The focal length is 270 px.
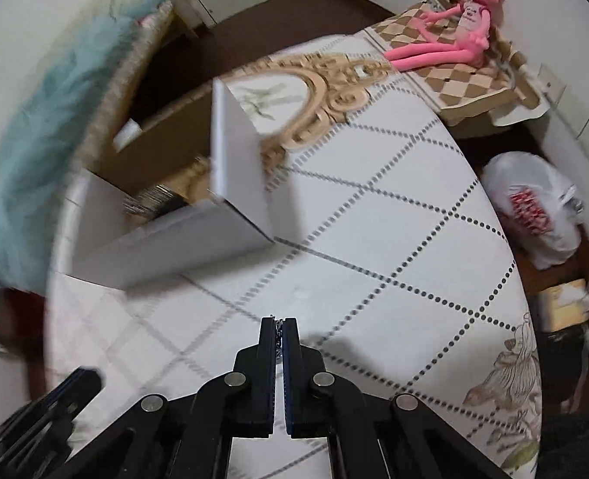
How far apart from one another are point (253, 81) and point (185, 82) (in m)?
1.358

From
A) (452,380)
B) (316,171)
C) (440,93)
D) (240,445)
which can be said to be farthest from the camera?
(440,93)

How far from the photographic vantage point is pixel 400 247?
16.2 cm

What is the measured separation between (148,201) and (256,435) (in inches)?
10.53

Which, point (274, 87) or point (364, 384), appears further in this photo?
point (274, 87)

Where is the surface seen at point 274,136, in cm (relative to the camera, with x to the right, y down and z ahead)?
(-1.8, -9.4, 23.2)

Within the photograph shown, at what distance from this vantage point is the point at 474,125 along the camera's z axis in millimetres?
454

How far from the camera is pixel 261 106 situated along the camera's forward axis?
0.256 metres

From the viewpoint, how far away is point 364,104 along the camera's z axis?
213 mm

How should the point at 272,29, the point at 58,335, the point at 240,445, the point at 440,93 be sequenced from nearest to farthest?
the point at 240,445, the point at 58,335, the point at 440,93, the point at 272,29

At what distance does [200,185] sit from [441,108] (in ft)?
1.671

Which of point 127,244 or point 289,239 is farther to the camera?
point 289,239

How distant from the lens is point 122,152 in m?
0.216

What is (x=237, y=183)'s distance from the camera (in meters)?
0.154

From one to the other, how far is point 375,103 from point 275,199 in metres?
0.126

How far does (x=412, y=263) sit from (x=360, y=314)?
4.5cm

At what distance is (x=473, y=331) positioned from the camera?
0.128 metres

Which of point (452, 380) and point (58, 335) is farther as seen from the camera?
point (58, 335)

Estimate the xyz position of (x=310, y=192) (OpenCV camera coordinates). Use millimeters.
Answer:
(12, -35, 198)

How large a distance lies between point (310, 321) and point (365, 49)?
0.957 feet

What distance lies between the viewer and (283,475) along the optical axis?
12.7cm

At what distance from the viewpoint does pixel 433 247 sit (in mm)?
155

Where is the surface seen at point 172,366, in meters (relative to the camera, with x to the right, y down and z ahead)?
(-0.098, 0.102, 0.183)
